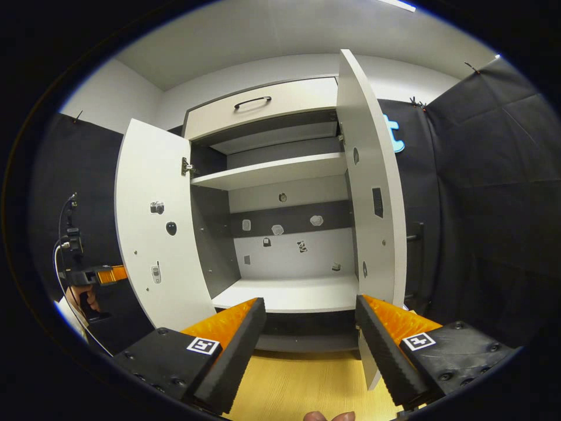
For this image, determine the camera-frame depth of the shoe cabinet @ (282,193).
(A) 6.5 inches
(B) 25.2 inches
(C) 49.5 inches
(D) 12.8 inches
(B) 25.2 inches
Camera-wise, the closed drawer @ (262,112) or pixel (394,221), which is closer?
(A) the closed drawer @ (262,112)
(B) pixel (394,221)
(B) pixel (394,221)
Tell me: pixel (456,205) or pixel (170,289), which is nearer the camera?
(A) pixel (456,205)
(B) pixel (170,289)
(B) pixel (170,289)
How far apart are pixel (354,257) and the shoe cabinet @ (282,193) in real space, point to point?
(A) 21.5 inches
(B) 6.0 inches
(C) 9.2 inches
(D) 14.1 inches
(D) 14.1 inches
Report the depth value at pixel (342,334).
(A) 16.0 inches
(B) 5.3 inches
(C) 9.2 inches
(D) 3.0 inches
(A) 16.0 inches
